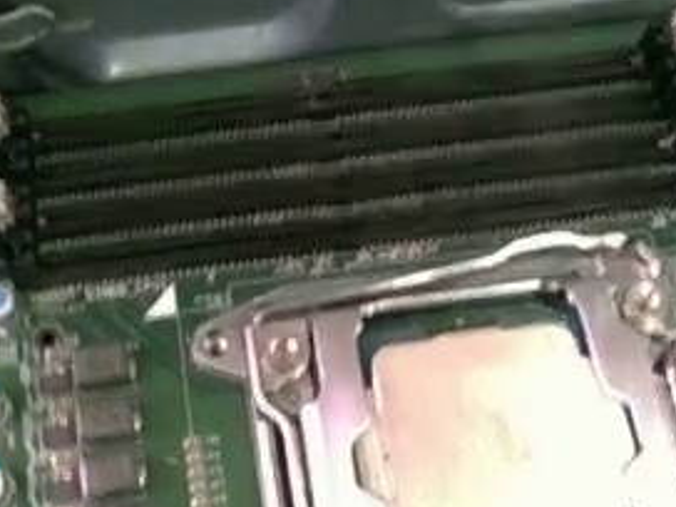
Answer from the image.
The distance from the camera to the cpu cover at (x=326, y=473) comes out to 0.177 meters.
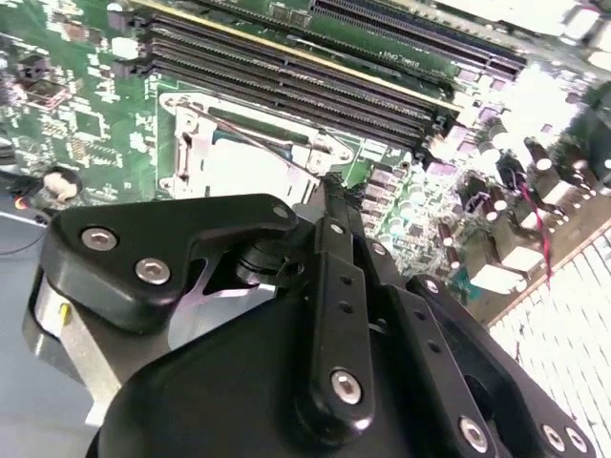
The distance from the camera to the bright cover at (x=248, y=158) comes out to 0.200 meters.
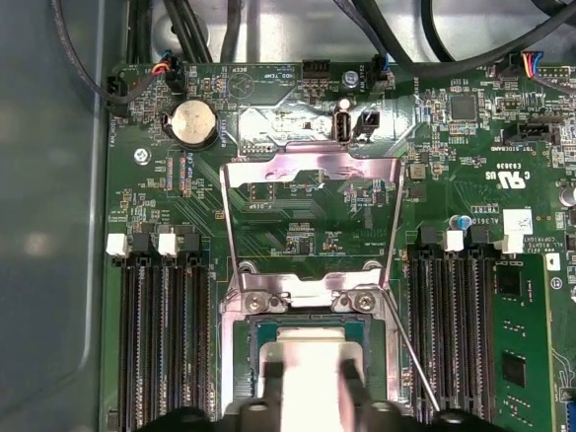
The distance from the camera to point (x=49, y=74) comes out to 0.138 meters.
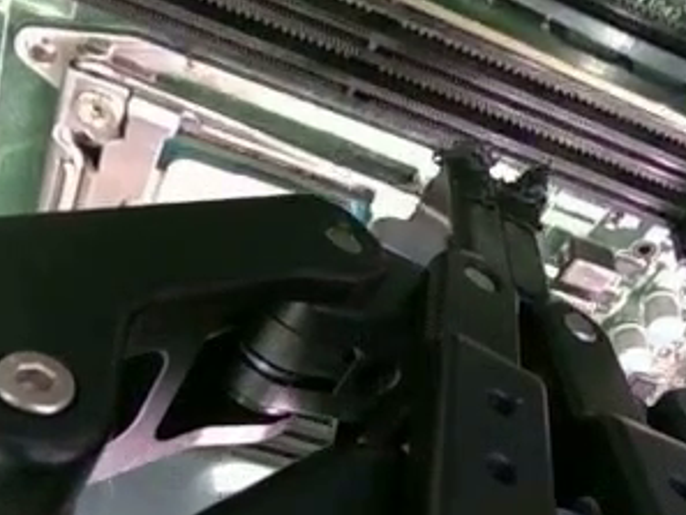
The distance from the camera to point (x=324, y=486) comes out to 0.080 meters.
